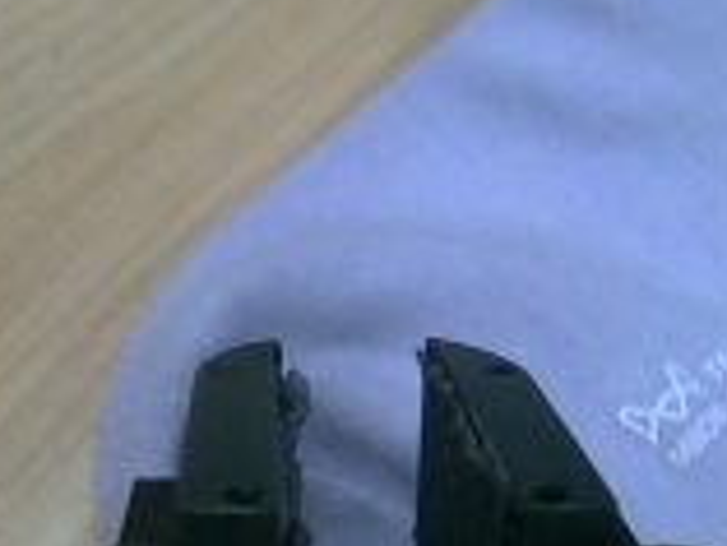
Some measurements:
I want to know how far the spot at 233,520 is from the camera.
7.2 cm, roughly.
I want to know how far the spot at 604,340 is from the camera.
13.1 cm, roughly.
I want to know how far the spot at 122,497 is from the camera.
11.6 cm, roughly.
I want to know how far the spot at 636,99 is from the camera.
16.0 cm, roughly.
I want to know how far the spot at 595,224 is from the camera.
14.9 cm, roughly.
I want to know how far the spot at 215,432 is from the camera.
8.2 cm, roughly.
